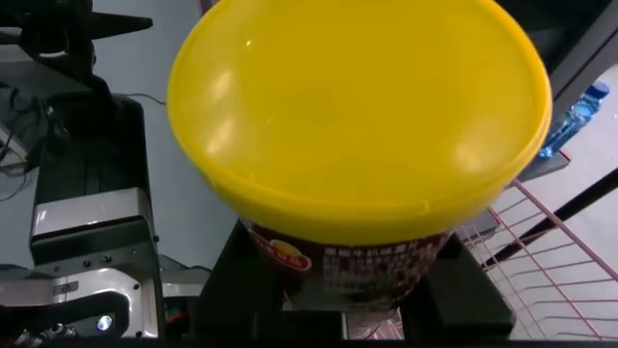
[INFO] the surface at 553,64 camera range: 380mm
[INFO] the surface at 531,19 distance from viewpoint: 367mm
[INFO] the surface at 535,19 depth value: 367mm
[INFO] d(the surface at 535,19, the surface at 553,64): 58mm
